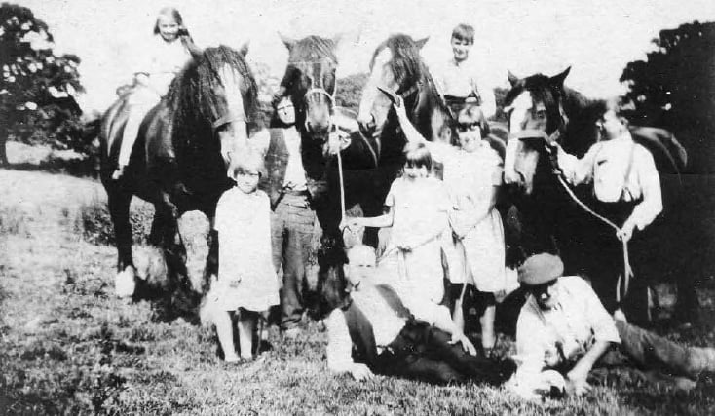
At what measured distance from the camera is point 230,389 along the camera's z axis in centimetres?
399

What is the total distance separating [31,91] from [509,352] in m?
4.41

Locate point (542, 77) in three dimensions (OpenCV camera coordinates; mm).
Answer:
(1354, -958, 4164)

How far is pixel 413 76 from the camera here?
14.1ft

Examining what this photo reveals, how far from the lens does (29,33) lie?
15.4ft

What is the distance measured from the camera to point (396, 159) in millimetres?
4387

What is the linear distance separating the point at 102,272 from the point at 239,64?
2036 mm

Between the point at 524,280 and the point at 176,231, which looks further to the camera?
the point at 176,231

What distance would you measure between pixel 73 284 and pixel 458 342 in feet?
10.1

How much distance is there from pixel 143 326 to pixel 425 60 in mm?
3058

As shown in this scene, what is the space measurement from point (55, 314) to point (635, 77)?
4.92 meters

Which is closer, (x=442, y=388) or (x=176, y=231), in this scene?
(x=442, y=388)

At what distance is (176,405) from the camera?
13.0ft

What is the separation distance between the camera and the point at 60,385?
418cm

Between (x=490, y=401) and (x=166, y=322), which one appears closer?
(x=490, y=401)

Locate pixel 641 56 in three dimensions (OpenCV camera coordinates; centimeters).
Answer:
(220, -118, 440)

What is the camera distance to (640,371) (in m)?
3.90

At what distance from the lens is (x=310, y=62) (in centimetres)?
428

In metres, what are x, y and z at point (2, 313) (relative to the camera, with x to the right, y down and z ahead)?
(-2.81, 0.83, 4.50)

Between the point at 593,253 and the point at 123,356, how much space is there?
12.0ft

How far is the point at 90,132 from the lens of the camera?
4.82 metres
